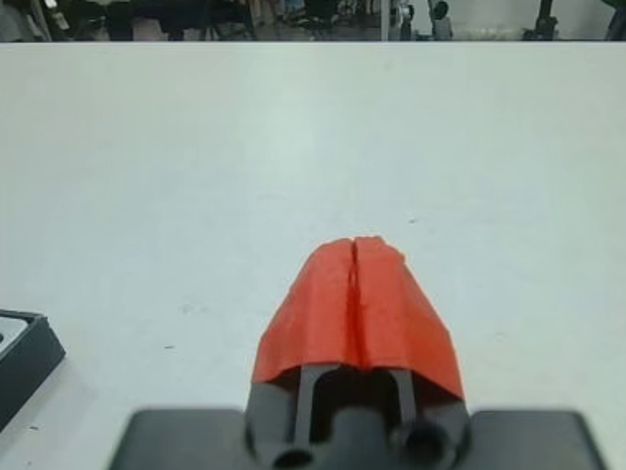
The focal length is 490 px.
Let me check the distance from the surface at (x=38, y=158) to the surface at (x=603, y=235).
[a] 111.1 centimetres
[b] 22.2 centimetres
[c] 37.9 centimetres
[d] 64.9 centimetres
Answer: c
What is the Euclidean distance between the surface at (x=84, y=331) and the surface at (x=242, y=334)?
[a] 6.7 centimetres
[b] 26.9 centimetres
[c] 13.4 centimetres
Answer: a
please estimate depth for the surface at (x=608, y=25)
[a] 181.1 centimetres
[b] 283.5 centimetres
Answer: b
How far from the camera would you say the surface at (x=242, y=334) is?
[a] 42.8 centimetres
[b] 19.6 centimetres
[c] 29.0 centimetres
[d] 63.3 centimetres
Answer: b
